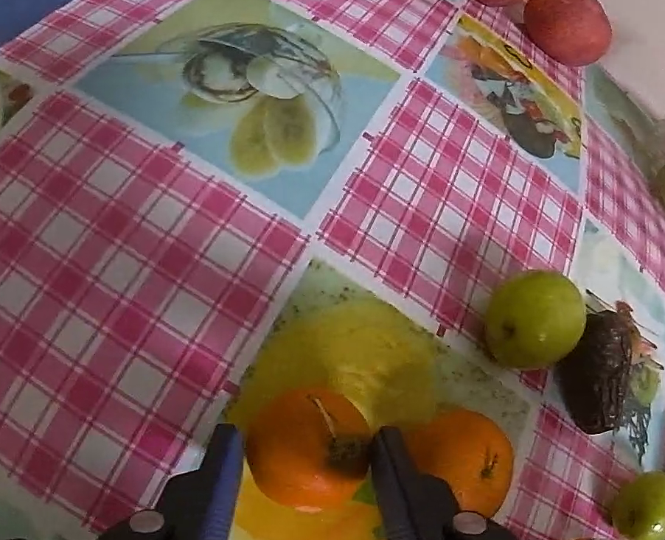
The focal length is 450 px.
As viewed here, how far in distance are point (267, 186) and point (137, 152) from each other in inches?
2.03

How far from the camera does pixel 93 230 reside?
139 mm

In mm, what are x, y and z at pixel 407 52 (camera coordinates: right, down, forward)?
(44, -124, 235)

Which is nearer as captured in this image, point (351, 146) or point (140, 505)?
point (140, 505)

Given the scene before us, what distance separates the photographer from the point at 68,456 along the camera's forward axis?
0.11 meters

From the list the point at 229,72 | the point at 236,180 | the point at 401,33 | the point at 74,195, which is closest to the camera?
the point at 74,195

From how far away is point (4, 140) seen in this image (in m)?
0.14

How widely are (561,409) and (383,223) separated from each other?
11.9 cm

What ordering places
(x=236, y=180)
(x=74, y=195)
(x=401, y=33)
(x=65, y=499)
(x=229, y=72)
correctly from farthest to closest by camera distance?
1. (x=401, y=33)
2. (x=229, y=72)
3. (x=236, y=180)
4. (x=74, y=195)
5. (x=65, y=499)

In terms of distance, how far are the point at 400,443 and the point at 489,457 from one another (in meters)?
0.04

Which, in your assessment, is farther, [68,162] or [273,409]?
[68,162]

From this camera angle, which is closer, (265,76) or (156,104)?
(156,104)

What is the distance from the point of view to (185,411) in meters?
0.13

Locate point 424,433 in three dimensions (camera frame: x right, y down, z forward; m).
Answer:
(0.030, 0.051, 0.134)

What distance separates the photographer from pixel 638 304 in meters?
0.24

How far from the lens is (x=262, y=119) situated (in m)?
0.18

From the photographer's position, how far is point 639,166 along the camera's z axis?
1.044 feet

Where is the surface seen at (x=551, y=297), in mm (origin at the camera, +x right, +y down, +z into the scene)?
(83, 9, 157)

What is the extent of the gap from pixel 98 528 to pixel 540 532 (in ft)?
0.57

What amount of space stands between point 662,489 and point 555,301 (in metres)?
0.12

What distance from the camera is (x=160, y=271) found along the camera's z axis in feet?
0.47

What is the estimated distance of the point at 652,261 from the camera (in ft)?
0.85

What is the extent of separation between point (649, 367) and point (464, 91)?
200 millimetres
